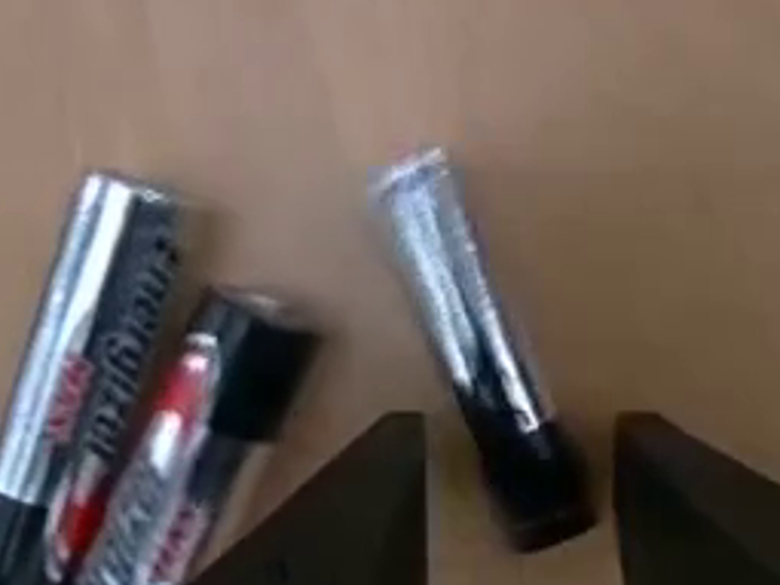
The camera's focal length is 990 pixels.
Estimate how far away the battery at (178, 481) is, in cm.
10.8
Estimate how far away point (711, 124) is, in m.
0.106
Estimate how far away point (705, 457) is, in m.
0.092
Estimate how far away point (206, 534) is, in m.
0.107
